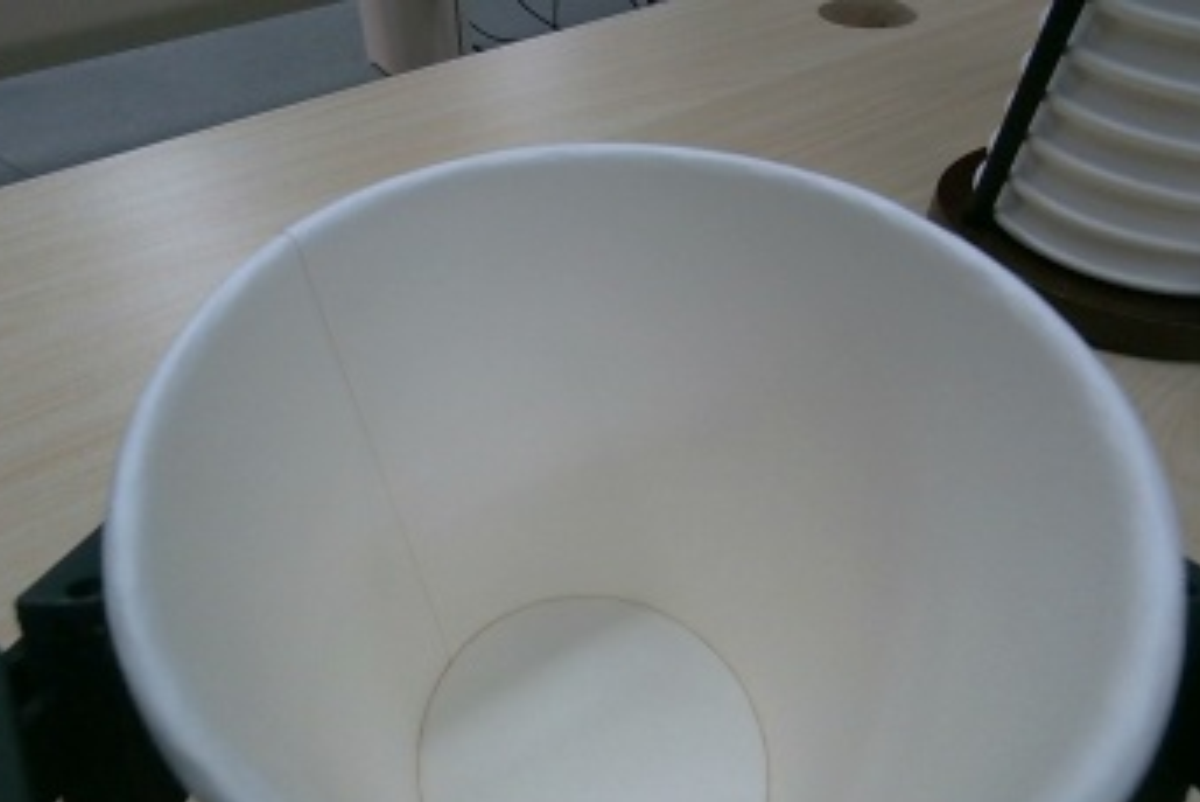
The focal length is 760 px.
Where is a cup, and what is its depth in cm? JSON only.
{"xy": [617, 527], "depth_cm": 13.0}
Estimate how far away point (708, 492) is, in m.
0.115
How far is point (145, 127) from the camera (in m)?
1.477
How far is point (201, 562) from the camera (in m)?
0.071
